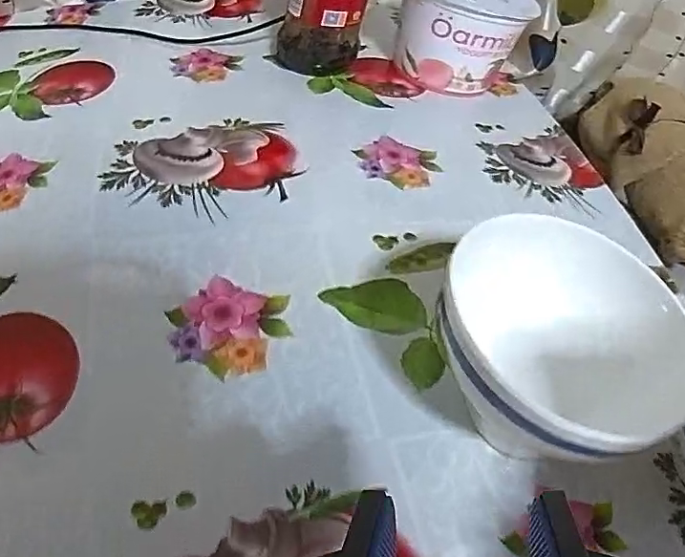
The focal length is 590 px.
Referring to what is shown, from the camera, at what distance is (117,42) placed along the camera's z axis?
1.434 feet

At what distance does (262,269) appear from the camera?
29.1 centimetres

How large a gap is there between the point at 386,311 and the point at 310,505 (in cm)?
10.6

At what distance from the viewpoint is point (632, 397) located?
0.217 meters

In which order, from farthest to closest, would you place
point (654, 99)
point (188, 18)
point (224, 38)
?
1. point (654, 99)
2. point (188, 18)
3. point (224, 38)

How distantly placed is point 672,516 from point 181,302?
0.253 meters

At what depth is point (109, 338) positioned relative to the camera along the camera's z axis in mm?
250

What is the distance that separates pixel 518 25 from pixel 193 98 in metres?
0.243

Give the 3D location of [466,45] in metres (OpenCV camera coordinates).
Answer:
(0.086, -0.179, 0.416)

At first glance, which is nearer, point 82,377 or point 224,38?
point 82,377

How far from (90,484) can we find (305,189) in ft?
0.660

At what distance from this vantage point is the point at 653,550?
8.47 inches

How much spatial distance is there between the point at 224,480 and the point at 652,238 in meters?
0.545

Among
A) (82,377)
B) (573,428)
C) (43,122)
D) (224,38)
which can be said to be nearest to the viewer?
(573,428)

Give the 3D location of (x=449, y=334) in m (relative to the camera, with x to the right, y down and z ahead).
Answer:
(0.037, 0.019, 0.199)

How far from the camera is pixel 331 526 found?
208 millimetres

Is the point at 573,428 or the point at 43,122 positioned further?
the point at 43,122

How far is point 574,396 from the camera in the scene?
0.239 m

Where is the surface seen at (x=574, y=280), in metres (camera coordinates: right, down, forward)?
(0.102, -0.001, 0.246)

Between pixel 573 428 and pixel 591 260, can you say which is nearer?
pixel 573 428

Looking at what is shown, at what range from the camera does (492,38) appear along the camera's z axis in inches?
16.22

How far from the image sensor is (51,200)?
0.302m

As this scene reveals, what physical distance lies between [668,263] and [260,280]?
50.1 centimetres
